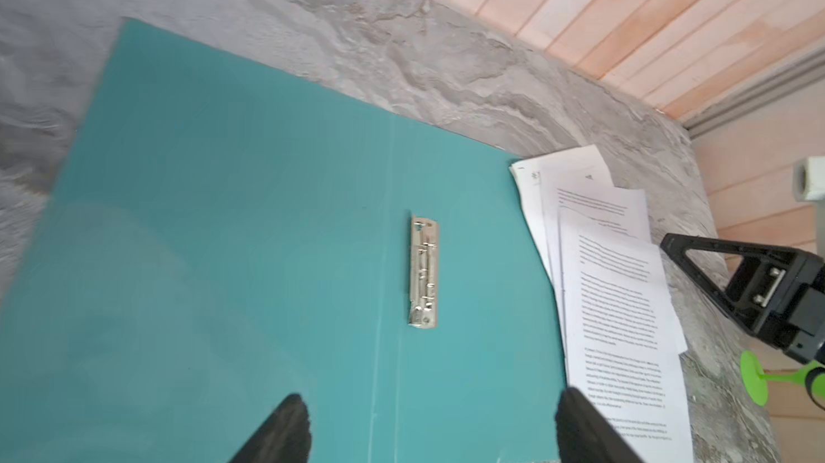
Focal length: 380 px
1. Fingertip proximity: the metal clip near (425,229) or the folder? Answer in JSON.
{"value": "folder"}
